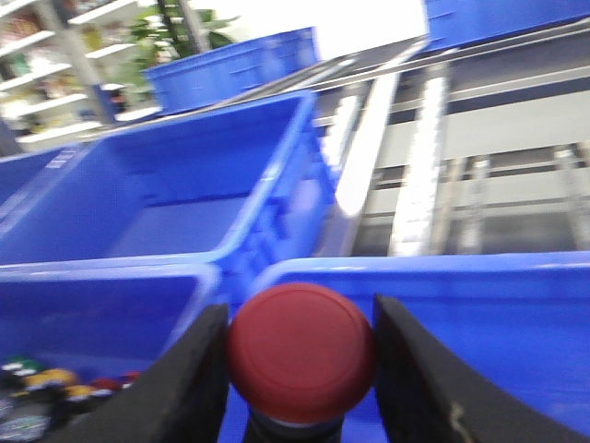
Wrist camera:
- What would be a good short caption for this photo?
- Gripper holding a round red object near blue bins
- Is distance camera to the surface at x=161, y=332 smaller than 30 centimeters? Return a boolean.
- False
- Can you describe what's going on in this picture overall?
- A round, dark red object is held between two dark, blurry gripper fingers at the bottom of the view. Behind it are several blue bins, with small colourful items in one at the lower left. Metal rails and pale shelving fill the background.
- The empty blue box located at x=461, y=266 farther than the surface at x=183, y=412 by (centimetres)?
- 24.5 centimeters.
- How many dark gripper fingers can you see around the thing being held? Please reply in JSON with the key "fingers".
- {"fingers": 2}
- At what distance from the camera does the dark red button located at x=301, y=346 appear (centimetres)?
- 9.6 centimeters.
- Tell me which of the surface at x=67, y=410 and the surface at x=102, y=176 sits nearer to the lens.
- The surface at x=67, y=410.
